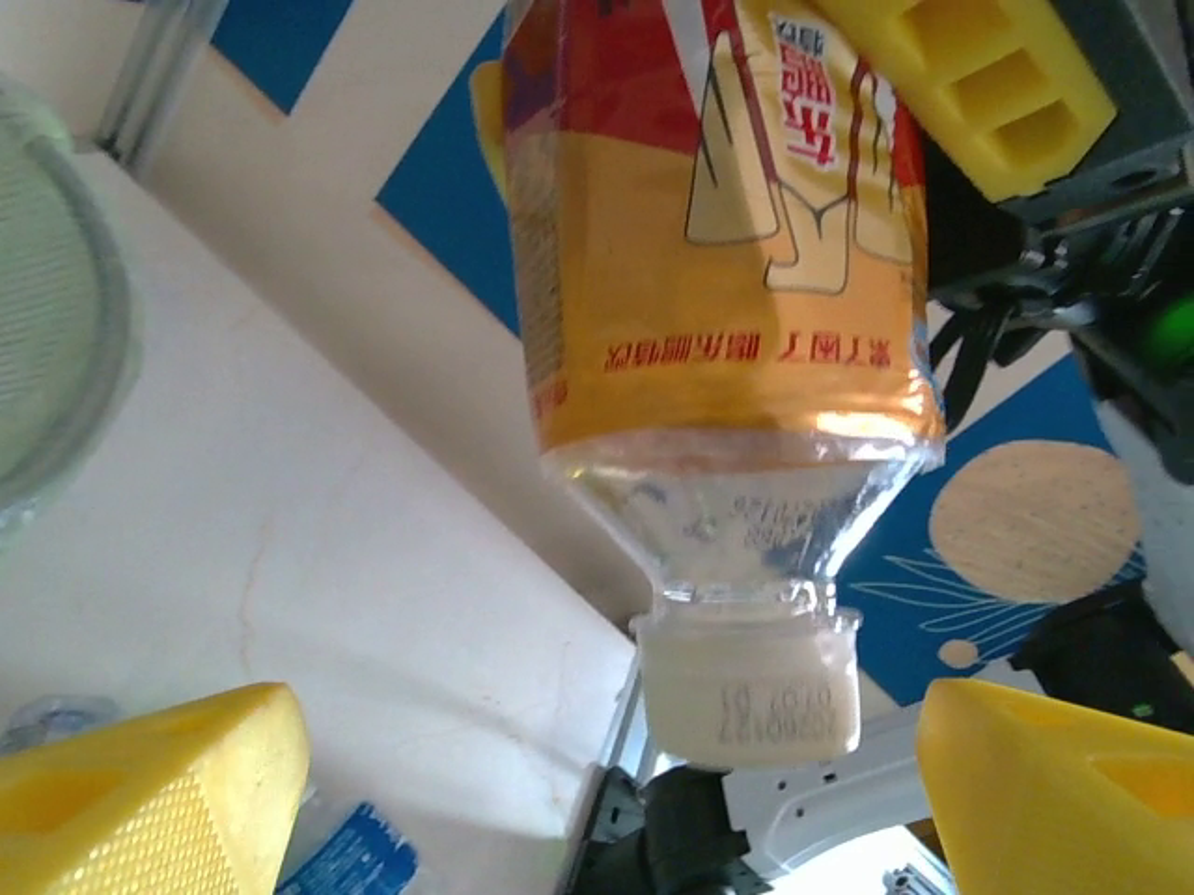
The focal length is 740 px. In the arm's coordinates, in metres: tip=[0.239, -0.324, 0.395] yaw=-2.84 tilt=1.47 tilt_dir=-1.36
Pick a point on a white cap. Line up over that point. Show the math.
White cap: pixel (747, 681)
Spot straight below the gripper: below the image
Offset right in the image: about 0.010 m
Offset up in the image: about 0.001 m
Image right, in the arm's axes = (cos(yaw), sin(yaw)) = (cos(-2.84), sin(-2.84)) = (-0.955, -0.297)
Image up, in the arm's axes = (-sin(yaw), cos(yaw)) = (0.297, -0.955)
Move = offset right * image right + offset up * image up = 0.010 * (-0.955, -0.297) + 0.001 * (0.297, -0.955) = (-0.009, -0.004) m
Target = tip + move = (0.239, -0.324) + (-0.009, -0.004) = (0.230, -0.328) m
Length of the move = sqrt((-0.009)^2 + (-0.004)^2) = 0.010 m
Lined up before moving (within 0.02 m)? 0.010 < 0.02, so yes
